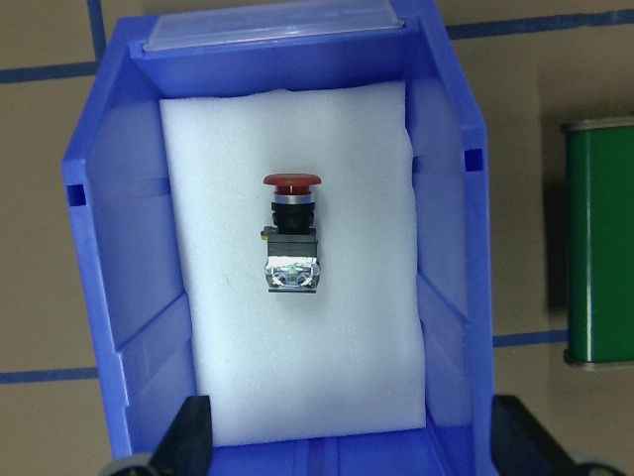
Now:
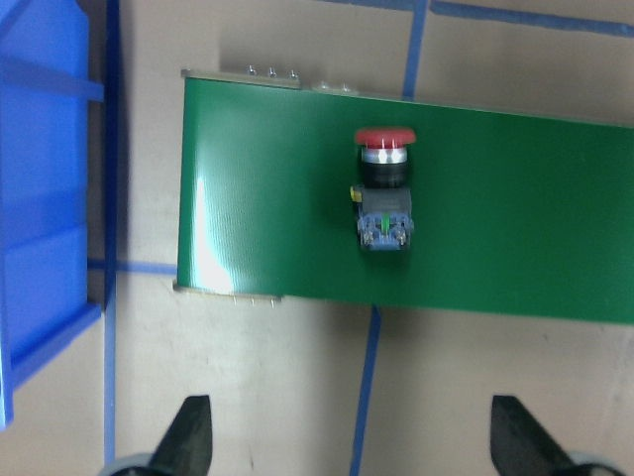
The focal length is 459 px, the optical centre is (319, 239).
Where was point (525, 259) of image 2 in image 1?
out of view
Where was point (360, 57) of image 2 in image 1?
out of view
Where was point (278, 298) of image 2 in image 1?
out of view
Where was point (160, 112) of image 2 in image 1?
hidden
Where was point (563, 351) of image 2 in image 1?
out of view
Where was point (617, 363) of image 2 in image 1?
out of view
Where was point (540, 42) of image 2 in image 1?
out of view
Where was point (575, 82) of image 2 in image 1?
out of view
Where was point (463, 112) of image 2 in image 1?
out of view
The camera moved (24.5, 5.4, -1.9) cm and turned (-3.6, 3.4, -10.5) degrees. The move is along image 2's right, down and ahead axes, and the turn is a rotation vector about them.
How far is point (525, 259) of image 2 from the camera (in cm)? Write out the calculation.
Same point in image 1: out of view, so can't triangulate
Estimated depth ≈ 34.0 cm
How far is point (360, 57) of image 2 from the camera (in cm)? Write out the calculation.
Same point in image 1: out of view, so can't triangulate
Estimated depth ≈ 36.9 cm
